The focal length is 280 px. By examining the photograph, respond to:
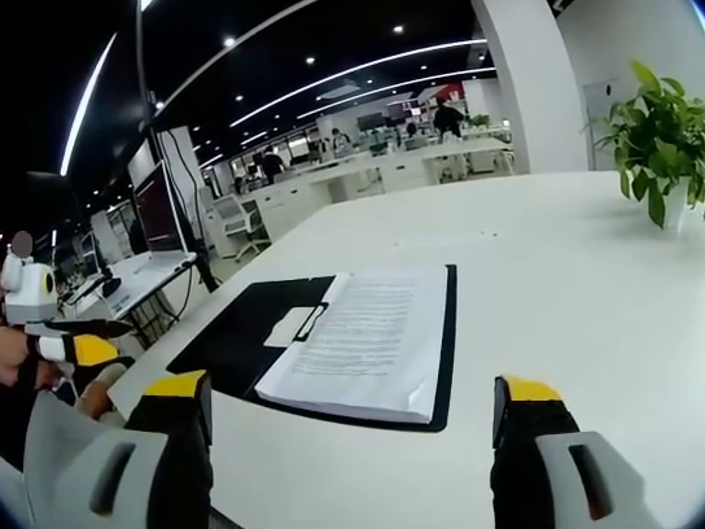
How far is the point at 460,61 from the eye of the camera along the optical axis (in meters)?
4.600

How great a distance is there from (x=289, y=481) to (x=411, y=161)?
96.03 inches

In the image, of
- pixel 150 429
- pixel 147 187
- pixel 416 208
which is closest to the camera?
pixel 150 429

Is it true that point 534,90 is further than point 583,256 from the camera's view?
Yes

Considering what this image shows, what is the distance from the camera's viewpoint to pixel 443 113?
3.801 meters

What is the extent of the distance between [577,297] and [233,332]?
22.81 inches

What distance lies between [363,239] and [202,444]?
0.665 metres

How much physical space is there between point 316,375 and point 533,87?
2.892 meters

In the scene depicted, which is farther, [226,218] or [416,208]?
[226,218]

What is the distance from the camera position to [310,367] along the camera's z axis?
0.330 m

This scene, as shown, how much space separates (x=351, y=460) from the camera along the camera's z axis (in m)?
0.208

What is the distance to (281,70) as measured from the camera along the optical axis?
3.712m

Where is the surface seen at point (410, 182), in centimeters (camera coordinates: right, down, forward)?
(52.0, -73.8, 234.6)

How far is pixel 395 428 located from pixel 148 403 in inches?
8.60

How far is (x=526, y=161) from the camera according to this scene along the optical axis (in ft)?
7.191

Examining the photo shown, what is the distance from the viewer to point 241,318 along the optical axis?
1.699ft

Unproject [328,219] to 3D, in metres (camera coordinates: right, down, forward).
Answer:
(-0.091, -0.171, 1.037)

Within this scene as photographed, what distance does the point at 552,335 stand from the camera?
0.257m

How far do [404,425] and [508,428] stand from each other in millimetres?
172

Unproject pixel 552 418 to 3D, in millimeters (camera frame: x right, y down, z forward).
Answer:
(86, 66, 80)

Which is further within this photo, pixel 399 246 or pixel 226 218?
pixel 226 218

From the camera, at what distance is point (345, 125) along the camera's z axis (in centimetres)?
556.6

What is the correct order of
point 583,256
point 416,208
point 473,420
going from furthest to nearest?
point 416,208 > point 583,256 > point 473,420
